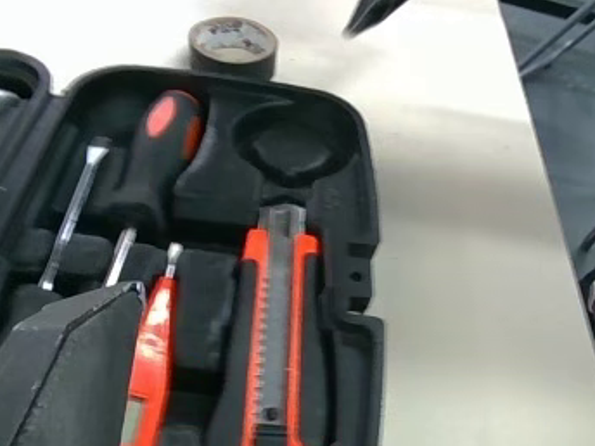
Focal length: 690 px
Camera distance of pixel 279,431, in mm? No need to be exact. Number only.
209
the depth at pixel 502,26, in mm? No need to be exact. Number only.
453
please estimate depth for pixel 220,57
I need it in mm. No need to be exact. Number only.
353
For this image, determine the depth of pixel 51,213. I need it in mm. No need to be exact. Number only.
276
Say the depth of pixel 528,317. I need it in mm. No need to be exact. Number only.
280
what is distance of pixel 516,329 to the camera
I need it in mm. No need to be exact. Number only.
274
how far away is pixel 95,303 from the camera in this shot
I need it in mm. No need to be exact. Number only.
87
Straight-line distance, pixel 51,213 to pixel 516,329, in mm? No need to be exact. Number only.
194
